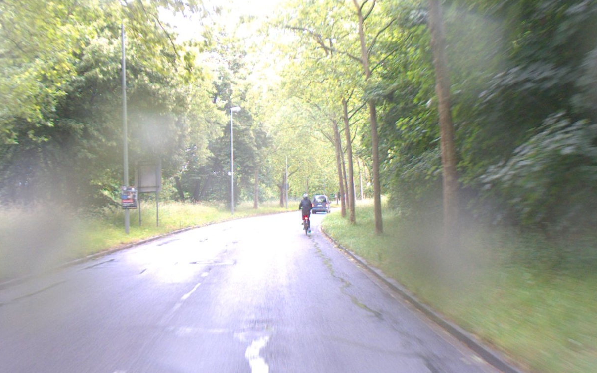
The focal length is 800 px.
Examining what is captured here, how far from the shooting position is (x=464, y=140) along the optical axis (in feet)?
65.7

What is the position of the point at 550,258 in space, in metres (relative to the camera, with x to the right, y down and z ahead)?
(4.58, 1.25, 14.59)

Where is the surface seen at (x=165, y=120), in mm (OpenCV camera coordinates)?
(-6312, -2986, 37716)

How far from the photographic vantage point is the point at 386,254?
19.0m

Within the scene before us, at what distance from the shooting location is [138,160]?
37505 mm

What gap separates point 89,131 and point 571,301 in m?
29.6

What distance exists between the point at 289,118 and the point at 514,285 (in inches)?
1897

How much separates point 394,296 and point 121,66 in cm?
2628

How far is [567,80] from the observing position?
1407 centimetres

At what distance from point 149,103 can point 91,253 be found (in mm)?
16699

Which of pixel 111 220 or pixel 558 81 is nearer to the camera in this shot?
pixel 558 81

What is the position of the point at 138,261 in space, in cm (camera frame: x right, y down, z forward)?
(-423, 188, 2095)

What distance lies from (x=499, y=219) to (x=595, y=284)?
9662 mm

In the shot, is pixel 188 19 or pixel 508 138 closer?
pixel 188 19

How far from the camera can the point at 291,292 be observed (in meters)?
13.3

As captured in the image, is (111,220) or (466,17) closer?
(466,17)

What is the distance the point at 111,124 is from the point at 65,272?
1875 centimetres

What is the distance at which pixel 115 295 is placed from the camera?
1321 cm

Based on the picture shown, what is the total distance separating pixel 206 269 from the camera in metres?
18.0

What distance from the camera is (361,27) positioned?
92.5 ft

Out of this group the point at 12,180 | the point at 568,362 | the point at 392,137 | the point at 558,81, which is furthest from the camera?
the point at 12,180

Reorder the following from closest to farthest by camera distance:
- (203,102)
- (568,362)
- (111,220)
(568,362) → (111,220) → (203,102)

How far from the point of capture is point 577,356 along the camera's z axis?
6743 mm
